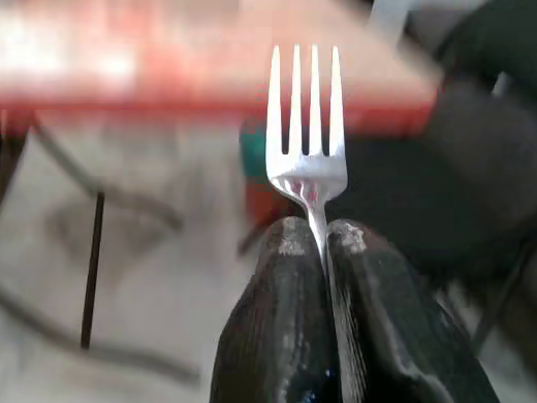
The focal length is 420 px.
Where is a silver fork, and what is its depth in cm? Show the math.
Location: (313, 178)
Edges: (267, 161), (344, 156)
Apparent span = sqrt((344 - 267)^2 + (161 - 156)^2) = 77 px
Actual span ≈ 2.2 cm
Depth = focal length * actual span / apparent span = 420 * 2.2 / 77 = 12.0 cm
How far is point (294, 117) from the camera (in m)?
0.12
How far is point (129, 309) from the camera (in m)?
0.96
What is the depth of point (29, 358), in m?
0.86
